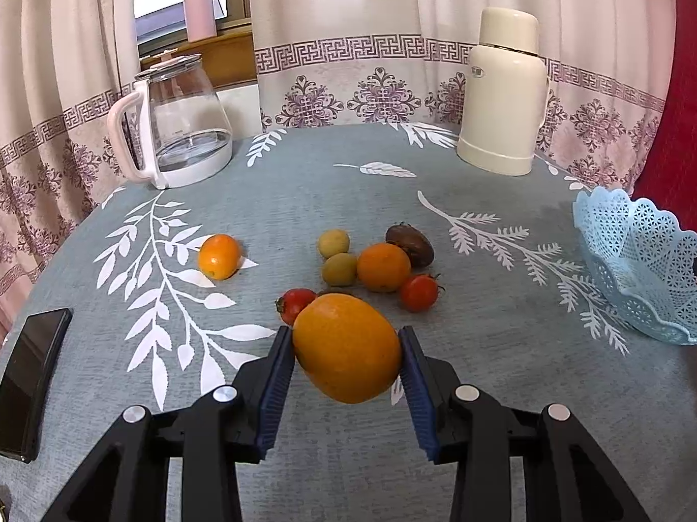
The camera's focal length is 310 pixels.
Q: Taking the red tomato at (294, 301) as the fixed target, in which direction, right or left, must the pink handle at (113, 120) travel within the frame?
A: Right
Q: The spot occupied by the pink handle at (113, 120) is where the large orange at (347, 349) needs to end up; what move in the camera's left/right, up/down and forward/back directions gets it there?
A: 11.8 inches left, 8.2 inches up, 7.7 inches forward
Q: Does the large orange at (347, 349) measure under 0.7 inches across? Write 1 for yes and 0 for no.
A: 0
Q: Which direction on screen, down or up, brings the red tomato at (294, 301) to the pink handle?
A: Up
Q: Seen from the camera, does the red tomato at (294, 301) appear farther or closer than the large orange at (347, 349)?
A: Farther
